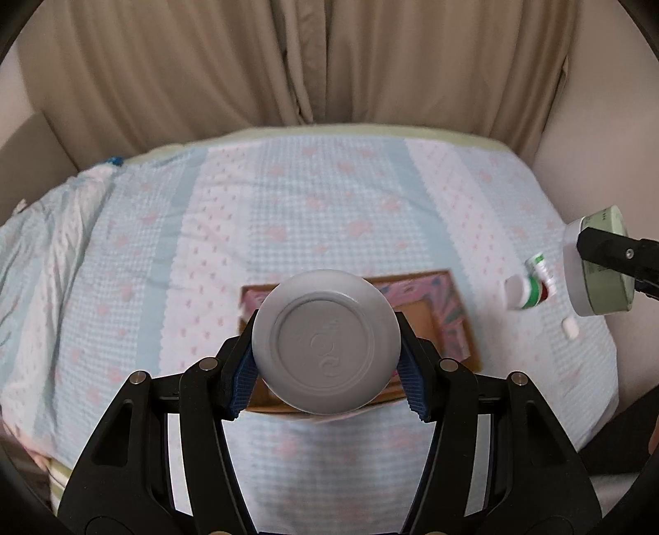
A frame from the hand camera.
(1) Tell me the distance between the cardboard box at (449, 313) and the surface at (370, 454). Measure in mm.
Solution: 246 mm
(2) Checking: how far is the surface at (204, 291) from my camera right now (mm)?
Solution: 423 mm
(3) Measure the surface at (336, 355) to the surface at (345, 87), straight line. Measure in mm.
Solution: 848 mm
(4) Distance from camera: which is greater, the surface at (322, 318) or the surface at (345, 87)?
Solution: The surface at (345, 87)
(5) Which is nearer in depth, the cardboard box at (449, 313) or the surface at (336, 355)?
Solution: The surface at (336, 355)
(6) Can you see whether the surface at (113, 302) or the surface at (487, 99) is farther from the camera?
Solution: The surface at (487, 99)
